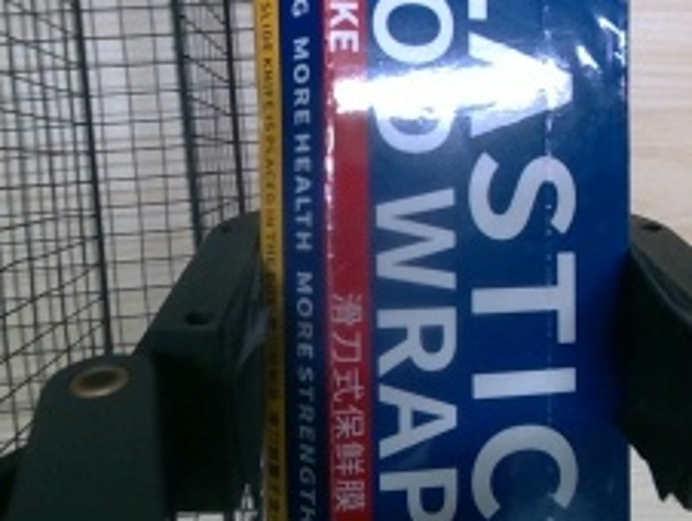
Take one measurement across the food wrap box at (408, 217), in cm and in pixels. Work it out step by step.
True span ≈ 4.6 cm
Opposite edges: (264, 217), (626, 217)
Apparent span = 626 - 264 = 362 px
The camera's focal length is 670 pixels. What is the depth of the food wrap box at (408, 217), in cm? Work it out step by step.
Distance from the camera = focal length · true span / apparent span = 670 · 4.6 / 362 = 8.5 cm
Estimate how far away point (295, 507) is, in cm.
7.9
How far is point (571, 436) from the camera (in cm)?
8.3
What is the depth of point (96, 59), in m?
0.333
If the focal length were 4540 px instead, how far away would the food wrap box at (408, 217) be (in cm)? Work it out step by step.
Distance from the camera = focal length · true span / apparent span = 4540 · 4.6 / 362 = 57.7 cm
